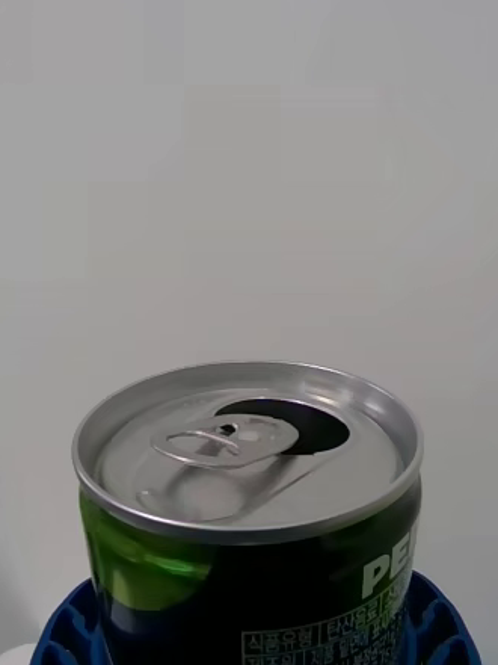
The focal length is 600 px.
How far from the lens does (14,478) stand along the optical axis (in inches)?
26.01

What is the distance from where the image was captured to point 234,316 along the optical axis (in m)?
0.363

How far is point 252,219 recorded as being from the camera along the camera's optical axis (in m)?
0.337

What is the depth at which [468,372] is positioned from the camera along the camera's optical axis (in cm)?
28.2

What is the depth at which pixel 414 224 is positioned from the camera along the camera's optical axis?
28.3 cm

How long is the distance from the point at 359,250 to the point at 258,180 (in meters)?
0.071

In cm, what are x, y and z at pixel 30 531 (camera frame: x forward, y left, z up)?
(66.5, 25.1, -22.8)

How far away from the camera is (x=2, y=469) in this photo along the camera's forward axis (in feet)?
2.225

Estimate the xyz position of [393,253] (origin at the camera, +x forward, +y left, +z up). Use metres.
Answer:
(0.292, -0.070, 0.038)

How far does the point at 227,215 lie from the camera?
13.73 inches

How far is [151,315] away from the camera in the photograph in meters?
0.413

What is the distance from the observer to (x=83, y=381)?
1.634ft

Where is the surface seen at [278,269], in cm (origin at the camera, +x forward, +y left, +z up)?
(33.4, -1.6, 3.4)
